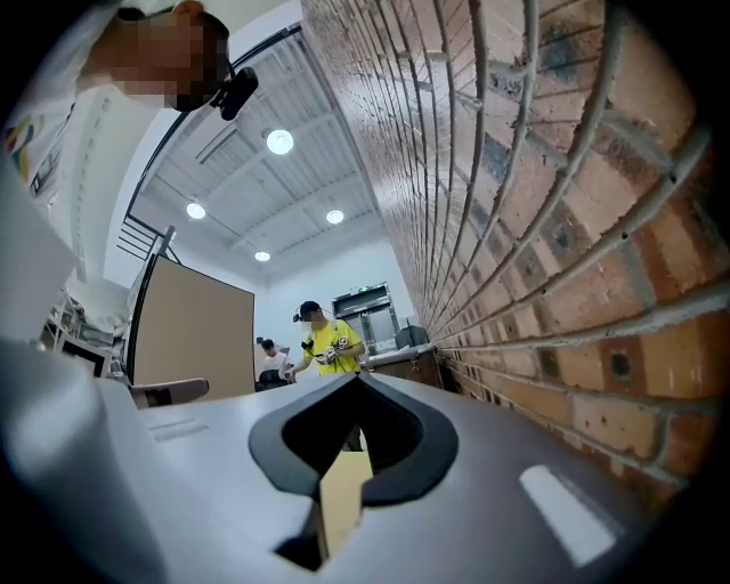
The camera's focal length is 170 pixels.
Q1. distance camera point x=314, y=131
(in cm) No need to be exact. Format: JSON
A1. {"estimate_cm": 319}

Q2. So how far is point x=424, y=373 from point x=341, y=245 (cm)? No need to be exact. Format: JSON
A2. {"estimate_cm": 559}

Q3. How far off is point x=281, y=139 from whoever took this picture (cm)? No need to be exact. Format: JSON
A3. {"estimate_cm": 251}

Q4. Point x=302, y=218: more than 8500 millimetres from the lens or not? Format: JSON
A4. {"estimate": false}

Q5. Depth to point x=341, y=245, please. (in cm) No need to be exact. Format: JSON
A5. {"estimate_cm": 591}

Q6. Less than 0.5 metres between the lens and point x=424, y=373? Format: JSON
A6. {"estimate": false}

